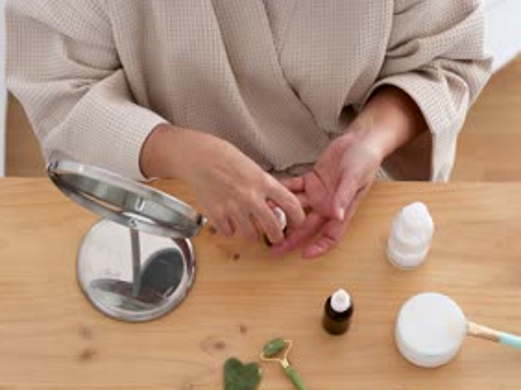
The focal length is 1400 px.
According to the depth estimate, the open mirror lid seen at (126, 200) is 1.3m from the camera.
